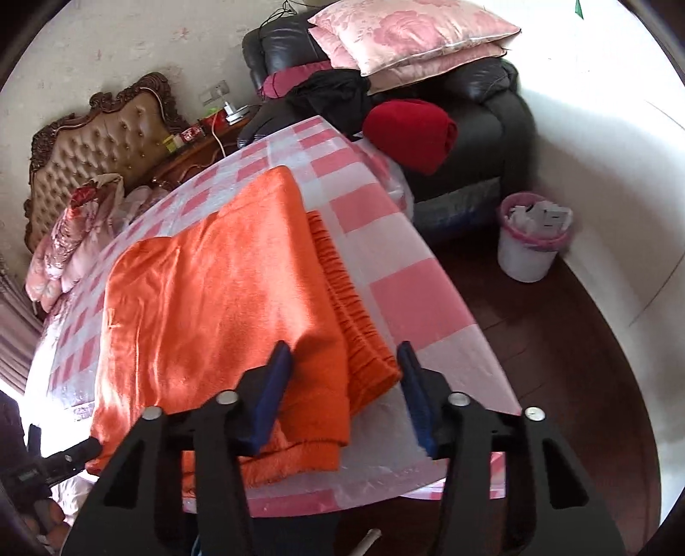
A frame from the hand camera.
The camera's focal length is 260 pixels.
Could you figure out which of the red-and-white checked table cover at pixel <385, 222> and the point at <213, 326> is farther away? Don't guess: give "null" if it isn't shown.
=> the red-and-white checked table cover at pixel <385, 222>
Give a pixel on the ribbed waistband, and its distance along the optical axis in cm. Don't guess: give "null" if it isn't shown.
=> <342, 274>, 15.1 cm
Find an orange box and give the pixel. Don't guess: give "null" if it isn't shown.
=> null
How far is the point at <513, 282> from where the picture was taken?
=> approximately 75.7 cm
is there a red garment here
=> yes
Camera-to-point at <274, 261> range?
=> approximately 14.8 cm
